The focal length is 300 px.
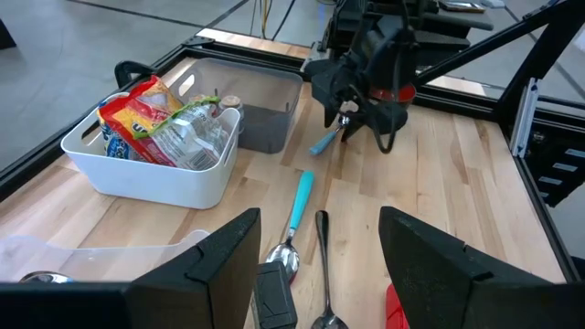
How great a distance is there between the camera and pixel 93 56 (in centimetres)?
248.3

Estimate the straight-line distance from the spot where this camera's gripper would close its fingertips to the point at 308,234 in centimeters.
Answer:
28.7

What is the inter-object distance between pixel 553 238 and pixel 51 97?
267.8 cm

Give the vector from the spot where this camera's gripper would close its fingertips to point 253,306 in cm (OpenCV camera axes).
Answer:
(-4.5, 9.8, 13.9)

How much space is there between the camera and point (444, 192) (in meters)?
0.468

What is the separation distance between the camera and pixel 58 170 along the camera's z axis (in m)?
0.426

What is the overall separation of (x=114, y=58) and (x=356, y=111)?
8.975 feet

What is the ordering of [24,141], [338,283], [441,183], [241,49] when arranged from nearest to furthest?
[338,283], [441,183], [241,49], [24,141]

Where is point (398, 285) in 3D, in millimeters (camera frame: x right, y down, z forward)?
(32, 37, 91)

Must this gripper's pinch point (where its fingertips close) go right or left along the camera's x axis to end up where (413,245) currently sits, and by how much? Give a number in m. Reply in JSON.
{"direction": "right", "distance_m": 0.023}

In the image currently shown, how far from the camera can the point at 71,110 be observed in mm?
1953

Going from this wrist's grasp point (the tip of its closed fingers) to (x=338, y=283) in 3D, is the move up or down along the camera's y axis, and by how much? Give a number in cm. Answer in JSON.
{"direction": "down", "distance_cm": 11.7}

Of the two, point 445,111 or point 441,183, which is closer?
point 441,183

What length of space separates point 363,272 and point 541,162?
57.1 cm

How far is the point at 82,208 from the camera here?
385 millimetres

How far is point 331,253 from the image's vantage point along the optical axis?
372 mm

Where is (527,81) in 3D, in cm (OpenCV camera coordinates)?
(44.8, -16.4, 56.3)

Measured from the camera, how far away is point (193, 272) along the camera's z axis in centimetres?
6.1

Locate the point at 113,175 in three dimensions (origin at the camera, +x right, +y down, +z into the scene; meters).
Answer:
(-0.226, 0.010, 0.366)

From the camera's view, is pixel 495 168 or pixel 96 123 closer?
pixel 96 123

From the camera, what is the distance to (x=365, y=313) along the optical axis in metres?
0.323

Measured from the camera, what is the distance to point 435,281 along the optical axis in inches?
2.82

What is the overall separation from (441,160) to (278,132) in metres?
0.295

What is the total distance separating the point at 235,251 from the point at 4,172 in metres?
0.500

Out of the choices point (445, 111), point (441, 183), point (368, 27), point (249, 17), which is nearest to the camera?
point (368, 27)

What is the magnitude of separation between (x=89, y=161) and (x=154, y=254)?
0.137 metres
